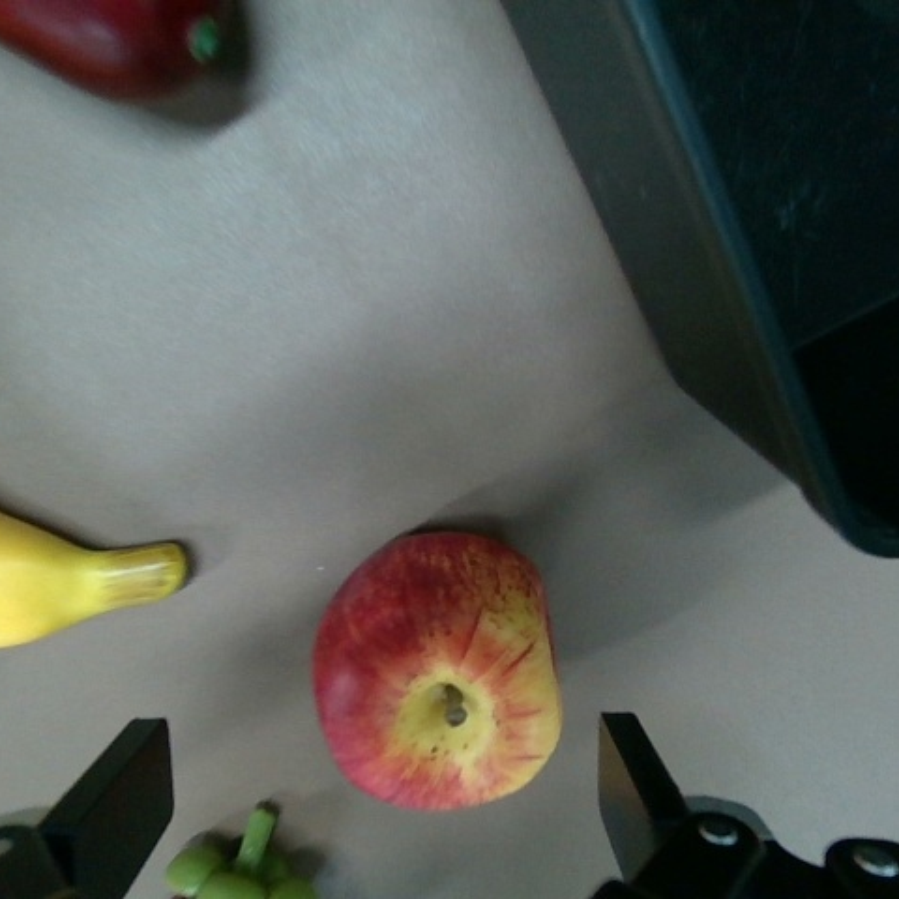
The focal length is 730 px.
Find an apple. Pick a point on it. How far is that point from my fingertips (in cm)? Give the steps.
Where the fingertips would meet: at (389, 732), depth: about 16.4 cm
Apple: at (435, 675), depth: about 18.0 cm
Ahead = object depth - fingertip depth = 18.0 - 16.4 = 1.6 cm
Right of the fingertips: about 1.0 cm
Down from the fingertips: about -0.8 cm
Straight-line distance = sqrt(ahead^2 + right^2 + down^2) = sqrt(1.6^2 + 1.0^2 + (-0.8)^2) = 2.0 cm
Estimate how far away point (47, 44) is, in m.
0.15
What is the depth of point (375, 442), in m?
0.22
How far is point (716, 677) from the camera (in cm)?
25.1
